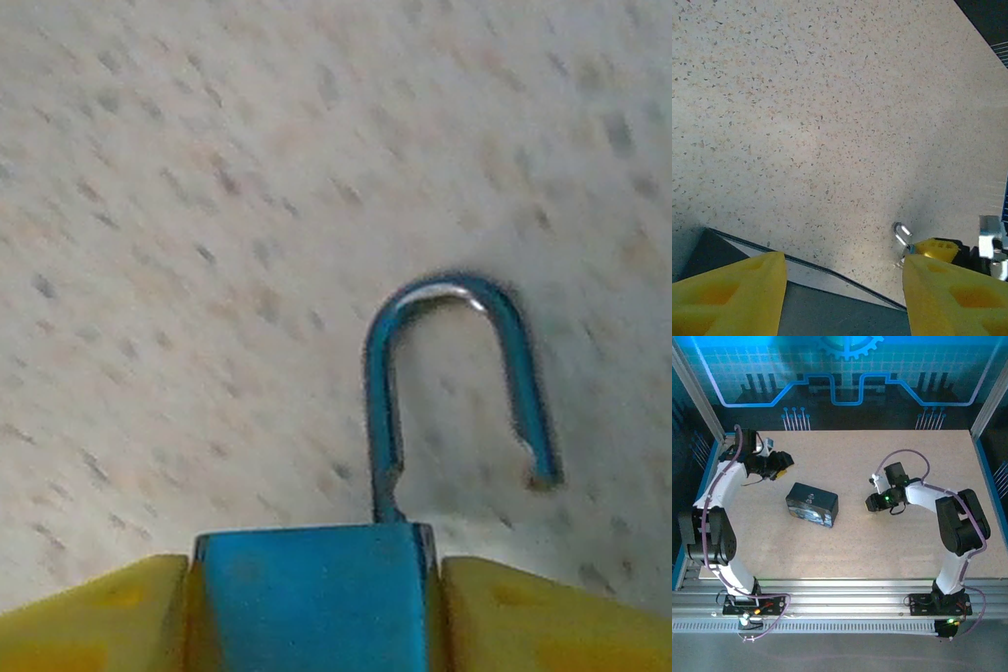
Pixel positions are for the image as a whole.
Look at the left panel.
1. What distance lies between the small silvery padlock near column 314, row 657 and the tips of the gripper? (in m) Digits only.
0.014
